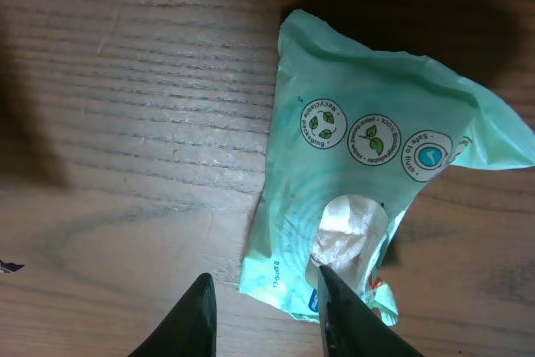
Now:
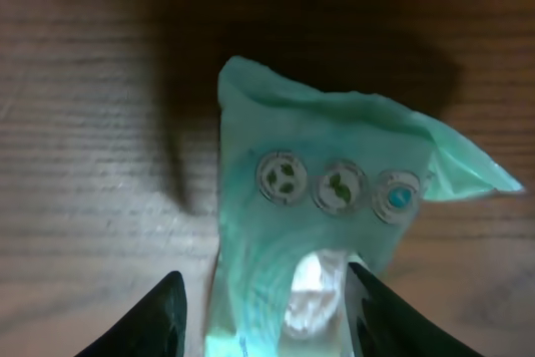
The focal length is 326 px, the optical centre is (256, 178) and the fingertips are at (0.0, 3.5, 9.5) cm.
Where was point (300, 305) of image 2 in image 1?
[328, 242]
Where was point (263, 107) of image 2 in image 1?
[316, 60]
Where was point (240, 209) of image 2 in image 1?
[284, 149]
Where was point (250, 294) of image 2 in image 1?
[285, 224]
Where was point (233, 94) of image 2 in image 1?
[290, 45]
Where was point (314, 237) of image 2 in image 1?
[344, 181]
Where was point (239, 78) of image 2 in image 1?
[297, 31]
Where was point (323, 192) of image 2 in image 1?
[357, 142]
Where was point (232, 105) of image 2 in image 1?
[288, 55]
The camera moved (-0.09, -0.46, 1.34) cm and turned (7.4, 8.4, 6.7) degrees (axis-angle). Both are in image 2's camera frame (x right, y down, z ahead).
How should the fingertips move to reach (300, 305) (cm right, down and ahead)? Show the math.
In image 1: (328, 242)
Lens distortion: small
Corrected for the turn = (328, 242) rotated by (-7.4, -8.4, -6.7) degrees = (290, 279)
Parallax in y = 279 − 305 = -26 px
Pixels from centre = 279 − 178 = 101 px
Depth = (focal length × move down − pixels from centre × move ahead) / parallax = (326 × (-0.46) − 101 × 1.34) / (-26) = (-149.96 − 135.34) / (-26) = -285.3 / (-26) = 11.0 cm
Right of the camera = (x − centre x) × depth / focal length = (300 − 256) × 11.0 / 326 = 1.5 cm
Down from the camera = (y − centre y) × depth / focal length = (305 − 178) × 11.0 / 326 = 4.3 cm
From the fingertips = (right, down, depth) − fingertips = (1.5, 4.3, 11.0) − (0.0, 3.5, 9.5) = (1.5, 0.8, 1.5) cm
Would the fingertips close on that exact spot? maybe
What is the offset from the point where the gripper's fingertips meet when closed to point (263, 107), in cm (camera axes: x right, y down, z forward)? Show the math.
In image 1: (316, 60)
Lens distortion: small
Corrected for the turn = (316, 60) rotated by (-7.4, -8.4, -6.7) degrees = (255, 104)
Parallax in x = 255 − 263 = -8 px, too small to triangulate
Estimated depth ≈ 8.8 cm
Right of the camera = (x − centre x) × depth / focal length = (263 − 256) × 8.8 / 326 = 0.2 cm
Down from the camera = (y − centre y) × depth / focal length = (107 − 178) × 8.8 / 326 = -1.9 cm
From the fingertips = (right, down, depth) − fingertips = (0.2, -1.9, 8.8) − (0.0, 3.5, 9.5) = (0.2, -5.4, -0.7) cm
Would the fingertips close on that exact spot? no
